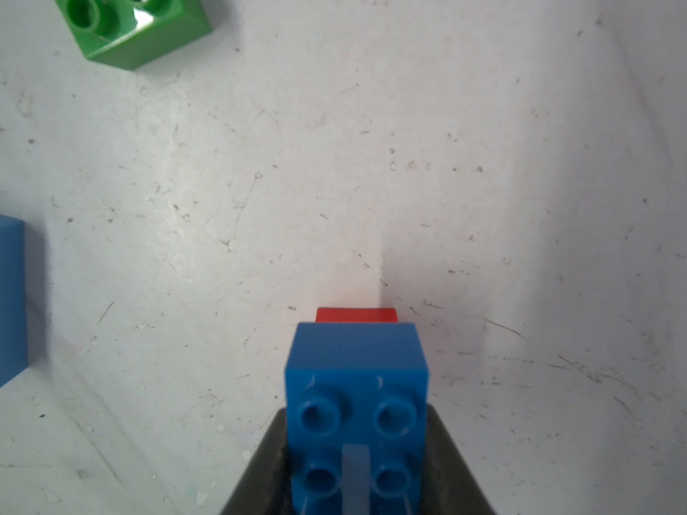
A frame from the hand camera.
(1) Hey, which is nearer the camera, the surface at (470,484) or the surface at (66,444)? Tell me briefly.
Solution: the surface at (470,484)
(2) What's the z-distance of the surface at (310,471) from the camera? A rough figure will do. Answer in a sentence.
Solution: It's 7cm away.
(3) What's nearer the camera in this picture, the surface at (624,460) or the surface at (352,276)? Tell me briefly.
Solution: Closer: the surface at (352,276)
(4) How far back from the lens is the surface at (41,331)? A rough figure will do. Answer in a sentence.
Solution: It's about 14cm away.
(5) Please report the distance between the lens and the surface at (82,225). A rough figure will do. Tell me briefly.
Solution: Estimated at 13cm.
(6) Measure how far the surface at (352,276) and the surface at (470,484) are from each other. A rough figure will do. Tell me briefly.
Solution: Looks like 8cm.
